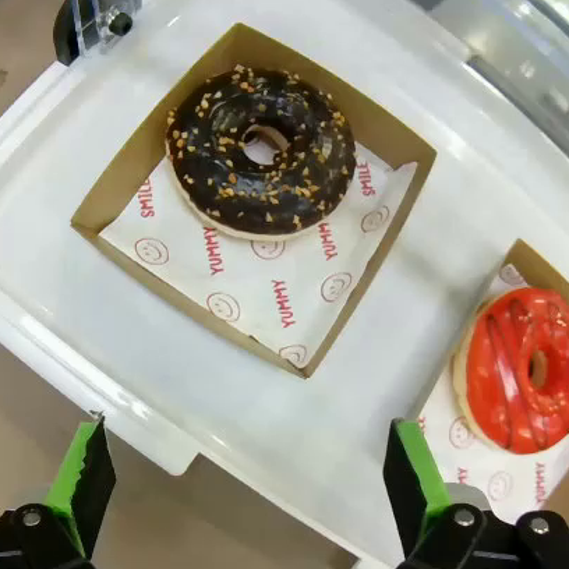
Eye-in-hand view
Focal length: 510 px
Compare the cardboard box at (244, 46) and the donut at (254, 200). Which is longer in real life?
the cardboard box
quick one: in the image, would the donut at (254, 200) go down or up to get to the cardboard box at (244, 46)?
up
